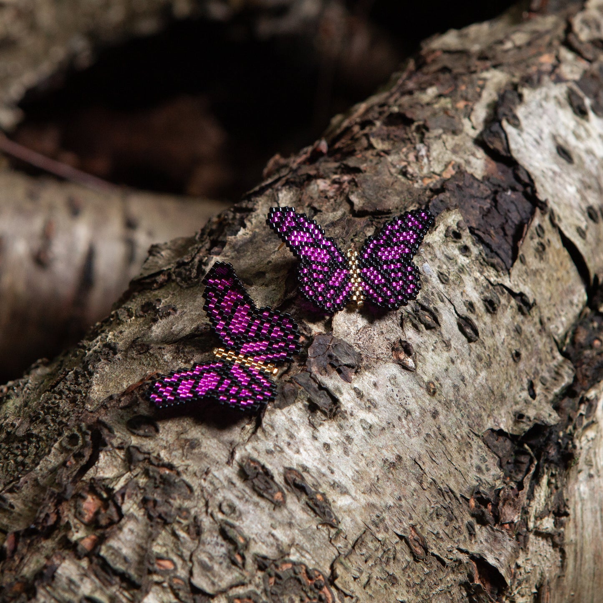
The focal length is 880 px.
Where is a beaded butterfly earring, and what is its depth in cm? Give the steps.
Pixel: (354, 269)
Edges: (268, 224), (417, 269)
Size in the image = sqrt((417 - 268)^2 + (269 - 224)^2) = 156 px
Real size ≈ 3.8 cm
Depth = focal length * real size / size in the image = 880 * 3.8 / 156 = 21.4 cm
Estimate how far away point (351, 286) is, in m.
0.212
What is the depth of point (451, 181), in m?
0.245
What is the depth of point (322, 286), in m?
0.208
